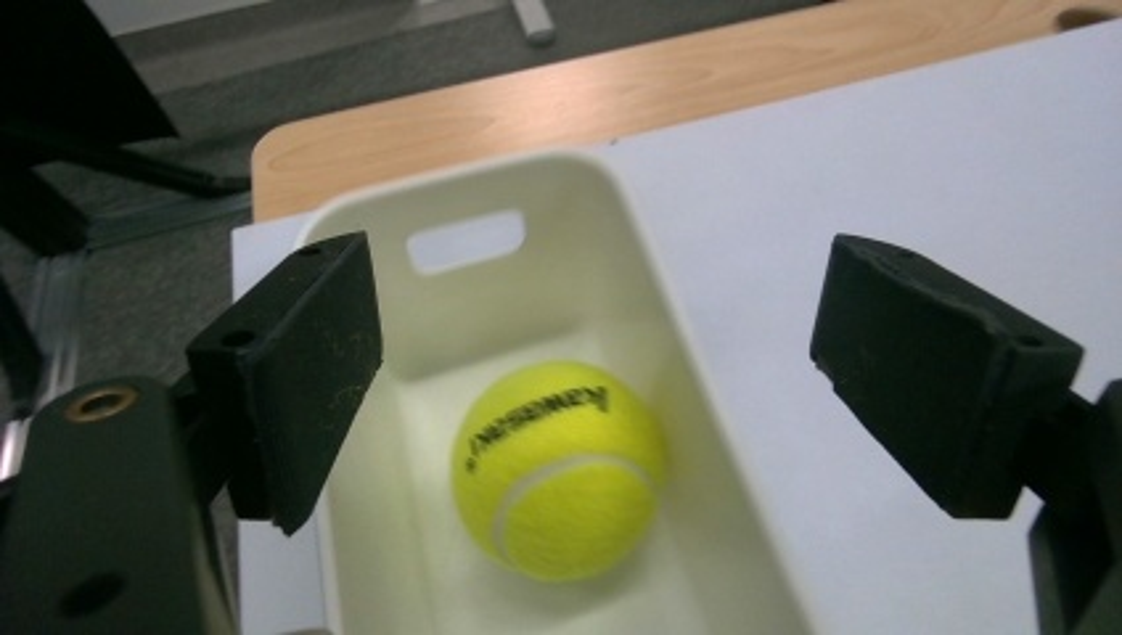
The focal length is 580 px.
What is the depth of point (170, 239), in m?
1.191
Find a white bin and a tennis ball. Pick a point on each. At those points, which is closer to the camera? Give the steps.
White bin: at (517, 271), depth ≈ 21.7 cm
Tennis ball: at (559, 453), depth ≈ 15.7 cm
Compare the depths: 15.7 < 21.7
Answer: tennis ball
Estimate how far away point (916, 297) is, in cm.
8.1
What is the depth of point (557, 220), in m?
0.200
